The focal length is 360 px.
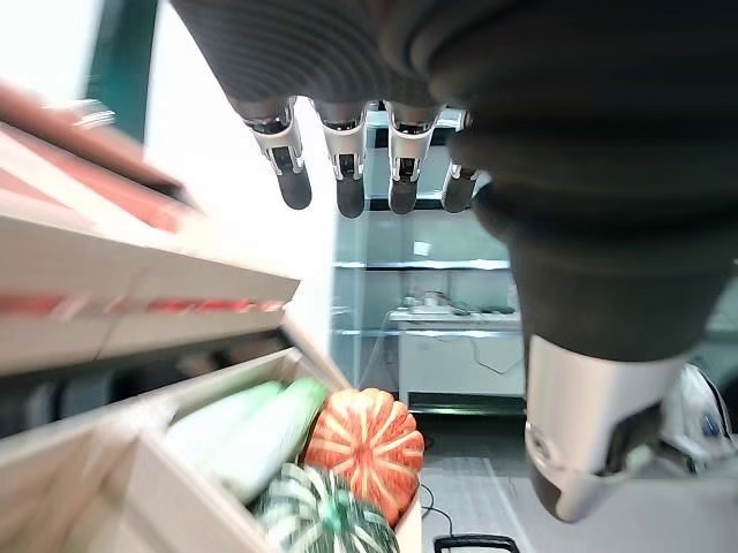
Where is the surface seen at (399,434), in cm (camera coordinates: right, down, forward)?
(4.2, 24.6, 65.2)

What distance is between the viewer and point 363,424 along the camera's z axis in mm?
641

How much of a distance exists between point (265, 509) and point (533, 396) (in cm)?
41.5

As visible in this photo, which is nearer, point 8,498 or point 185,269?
point 8,498

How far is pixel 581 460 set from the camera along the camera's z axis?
80 mm

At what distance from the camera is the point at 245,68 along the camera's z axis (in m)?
0.070

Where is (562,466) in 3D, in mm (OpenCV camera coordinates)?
(43, 39, 85)

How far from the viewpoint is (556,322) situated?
66 millimetres

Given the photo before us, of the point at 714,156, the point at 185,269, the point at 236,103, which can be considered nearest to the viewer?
the point at 714,156

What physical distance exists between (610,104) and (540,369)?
0.052 meters

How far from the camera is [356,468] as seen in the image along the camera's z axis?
59.6 cm

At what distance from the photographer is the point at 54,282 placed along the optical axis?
0.266m

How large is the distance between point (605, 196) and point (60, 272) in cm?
34.0

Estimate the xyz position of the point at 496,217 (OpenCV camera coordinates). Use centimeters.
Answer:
(2.1, -1.5, 6.4)

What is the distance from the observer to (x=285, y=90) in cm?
8.0

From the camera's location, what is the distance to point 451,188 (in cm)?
16.4

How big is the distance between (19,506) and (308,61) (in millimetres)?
368

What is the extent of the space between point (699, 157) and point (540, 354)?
0.044 meters

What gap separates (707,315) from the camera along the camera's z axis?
5.7cm

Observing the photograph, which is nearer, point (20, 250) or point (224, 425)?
point (20, 250)

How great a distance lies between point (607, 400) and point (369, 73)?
0.079 m

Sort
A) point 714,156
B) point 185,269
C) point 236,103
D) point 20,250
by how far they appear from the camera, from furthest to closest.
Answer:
point 185,269 → point 20,250 → point 236,103 → point 714,156

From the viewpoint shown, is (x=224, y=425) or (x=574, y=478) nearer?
(x=574, y=478)
